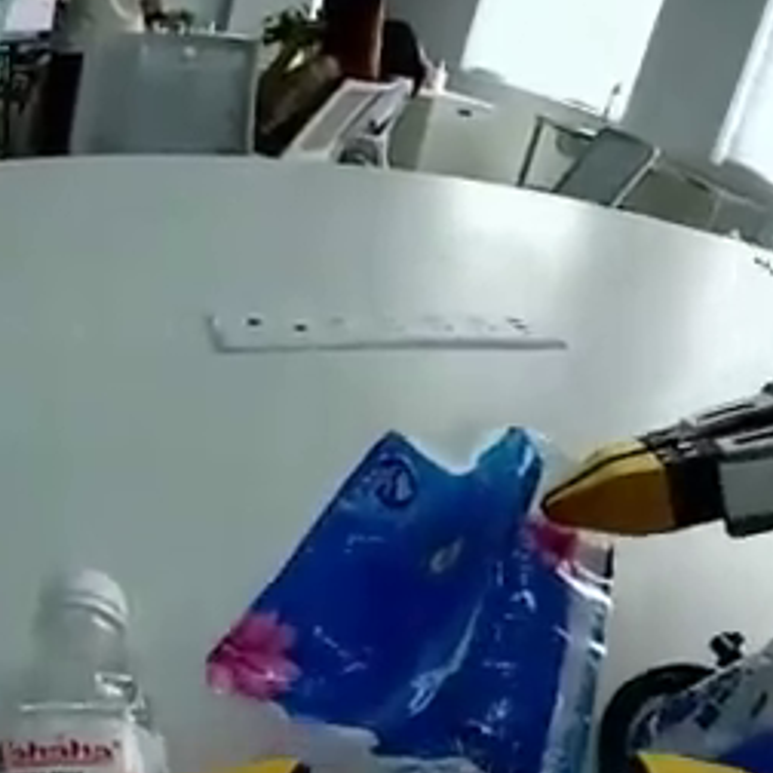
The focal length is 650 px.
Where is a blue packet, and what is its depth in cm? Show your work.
Position in the image: (434, 621)
Opposite edges: (310, 531), (596, 665)
Apparent size = √((596 − 310)² + (665 − 531)²) = 316 px
Actual size ≈ 10.2 cm
Depth = focal length × actual size ÷ apparent size = 650 × 10.2 ÷ 316 = 21.0 cm
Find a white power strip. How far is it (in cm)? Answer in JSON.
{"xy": [237, 329], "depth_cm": 41.5}
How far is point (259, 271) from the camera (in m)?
0.51
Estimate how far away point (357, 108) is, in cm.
179.7
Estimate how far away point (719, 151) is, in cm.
247.9
